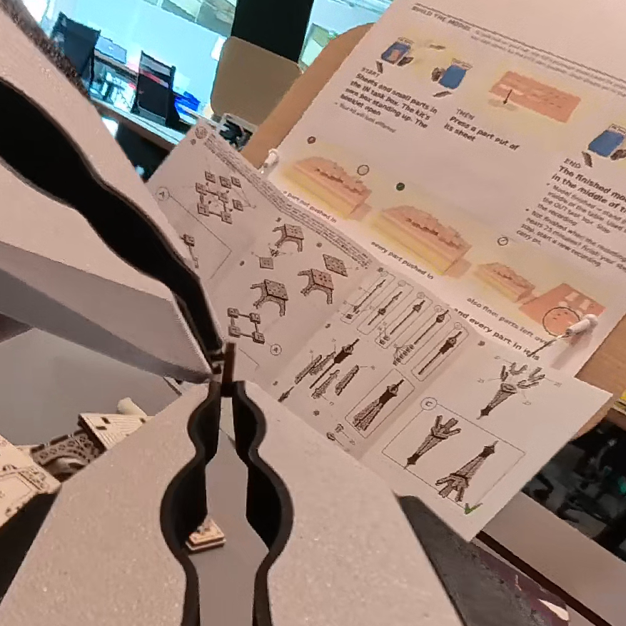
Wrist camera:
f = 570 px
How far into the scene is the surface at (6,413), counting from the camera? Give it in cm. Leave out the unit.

28.3

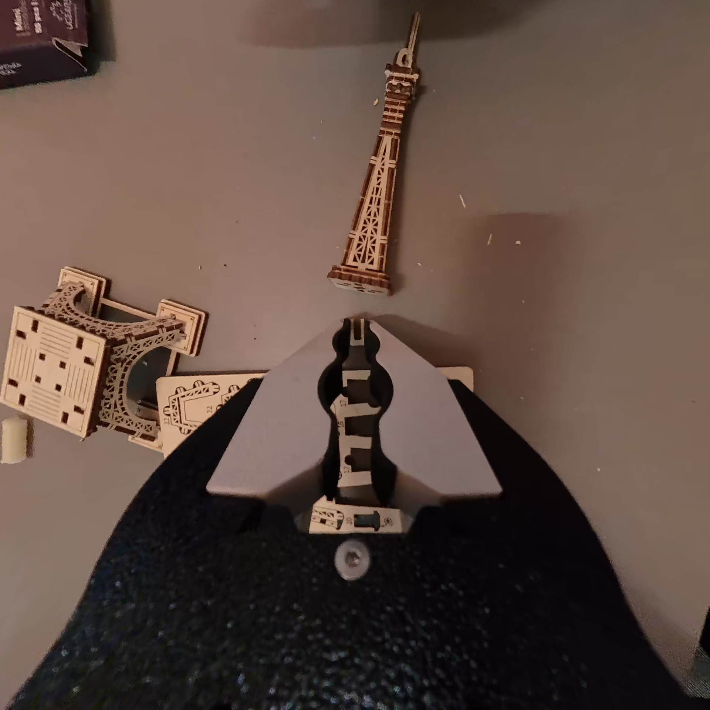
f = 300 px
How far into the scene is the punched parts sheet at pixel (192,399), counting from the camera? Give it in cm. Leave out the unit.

15.9

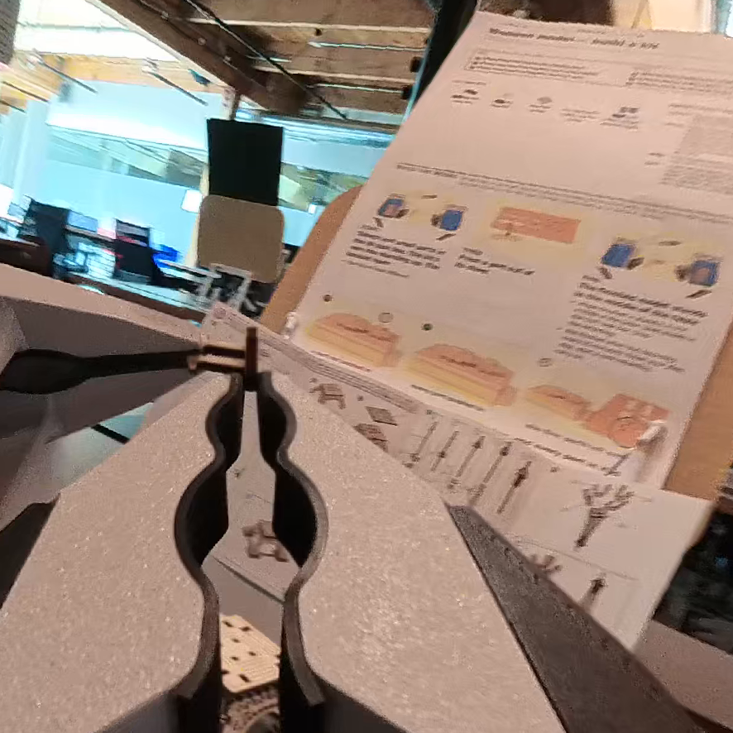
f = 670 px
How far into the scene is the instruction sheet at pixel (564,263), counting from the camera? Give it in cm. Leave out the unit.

52.4

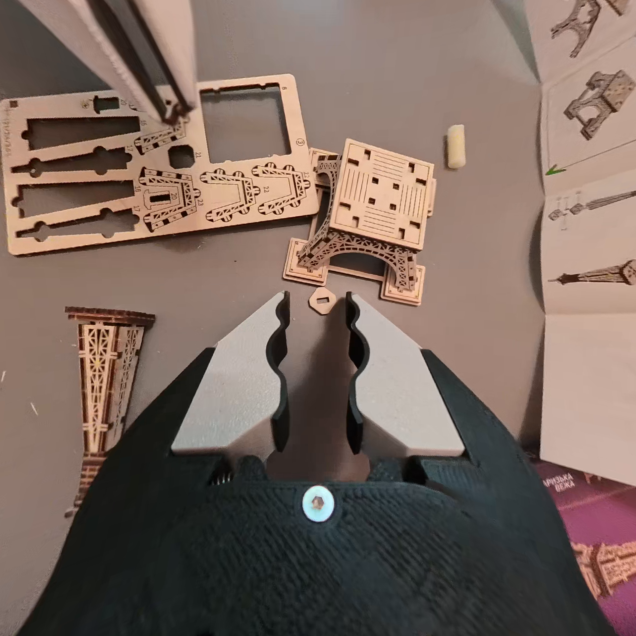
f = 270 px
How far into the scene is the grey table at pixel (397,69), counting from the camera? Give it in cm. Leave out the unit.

18.3

